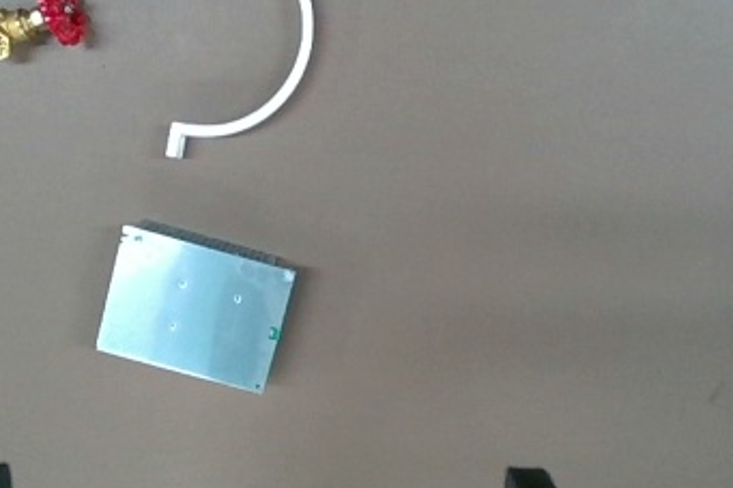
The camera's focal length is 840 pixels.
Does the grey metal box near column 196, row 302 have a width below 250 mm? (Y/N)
Y.
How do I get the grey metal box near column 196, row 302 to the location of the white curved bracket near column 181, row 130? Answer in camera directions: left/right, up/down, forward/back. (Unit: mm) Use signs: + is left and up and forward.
[10, 126, -4]
